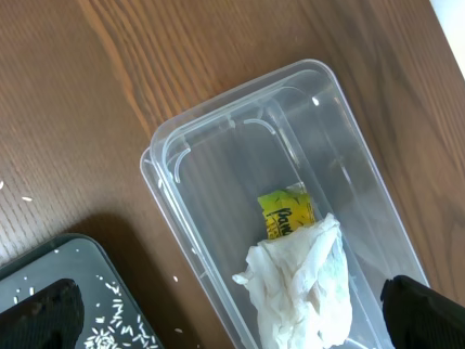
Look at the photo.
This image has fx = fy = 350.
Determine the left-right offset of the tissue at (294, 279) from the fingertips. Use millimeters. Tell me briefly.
56 millimetres right, approximately.

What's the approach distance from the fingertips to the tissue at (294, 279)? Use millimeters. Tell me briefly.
Roughly 157 millimetres ahead of the tips.

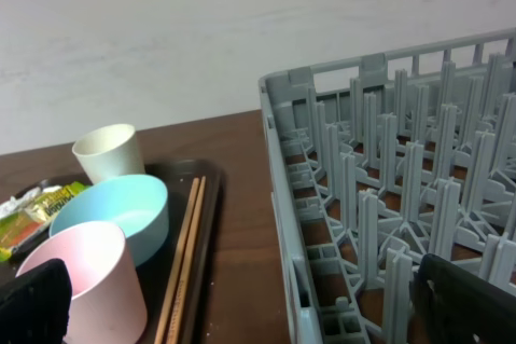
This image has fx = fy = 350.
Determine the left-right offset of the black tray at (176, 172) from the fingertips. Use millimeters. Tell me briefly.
84 millimetres left, approximately.

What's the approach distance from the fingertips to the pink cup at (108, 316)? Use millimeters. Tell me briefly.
Roughly 91 millimetres ahead of the tips.

